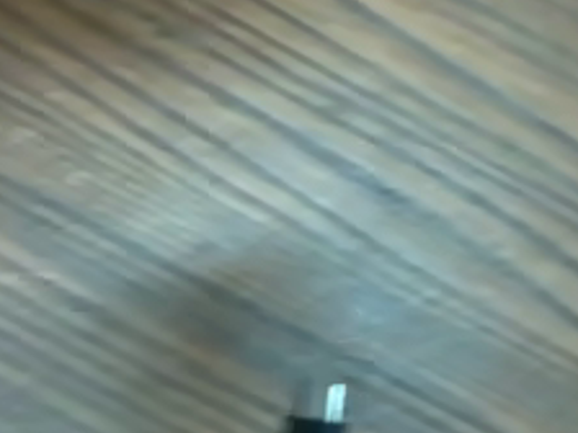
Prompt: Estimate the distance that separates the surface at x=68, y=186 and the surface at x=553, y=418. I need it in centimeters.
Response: about 10.8 cm

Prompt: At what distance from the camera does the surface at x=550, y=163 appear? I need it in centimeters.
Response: about 17.6 cm

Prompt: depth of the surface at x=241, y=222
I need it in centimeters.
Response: about 16.9 cm

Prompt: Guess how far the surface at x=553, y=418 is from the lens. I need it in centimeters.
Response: about 16.8 cm

